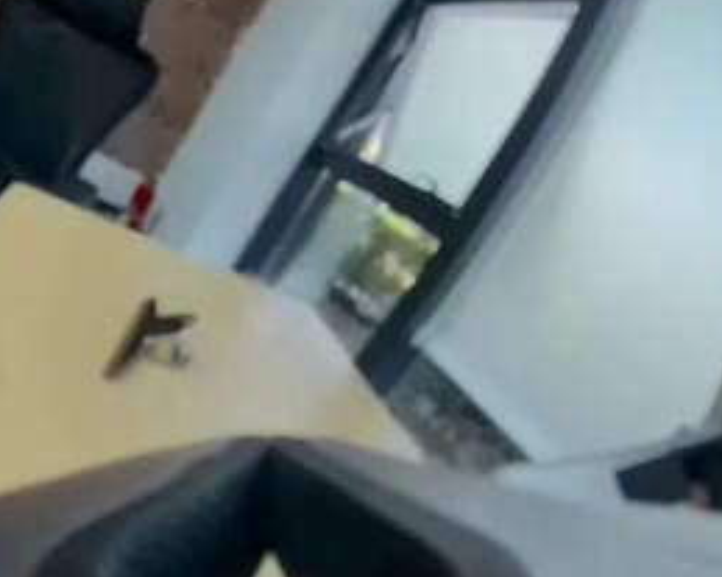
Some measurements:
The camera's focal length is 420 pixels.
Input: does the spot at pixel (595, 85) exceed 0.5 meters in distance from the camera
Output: yes
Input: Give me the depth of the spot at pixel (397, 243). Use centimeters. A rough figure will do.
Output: 155 centimeters
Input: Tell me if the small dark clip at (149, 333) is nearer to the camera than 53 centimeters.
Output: yes
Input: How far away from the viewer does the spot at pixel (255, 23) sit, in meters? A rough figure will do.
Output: 2.26 meters
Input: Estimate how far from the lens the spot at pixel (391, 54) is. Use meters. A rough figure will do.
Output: 1.66 meters
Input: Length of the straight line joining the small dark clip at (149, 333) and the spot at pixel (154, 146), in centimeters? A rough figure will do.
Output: 246 centimeters
